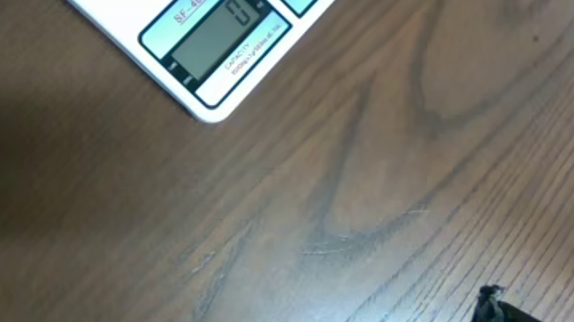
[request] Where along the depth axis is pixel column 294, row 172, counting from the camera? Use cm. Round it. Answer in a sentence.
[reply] From where the picture was taken, pixel column 294, row 172 is about 29 centimeters away.
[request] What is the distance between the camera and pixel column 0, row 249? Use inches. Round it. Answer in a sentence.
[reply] The range from the camera to pixel column 0, row 249 is 10 inches.
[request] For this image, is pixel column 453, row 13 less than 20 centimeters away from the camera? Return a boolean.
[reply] false
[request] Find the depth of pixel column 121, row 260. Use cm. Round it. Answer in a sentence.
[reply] From the viewpoint of this photo, pixel column 121, row 260 is 26 centimeters away.
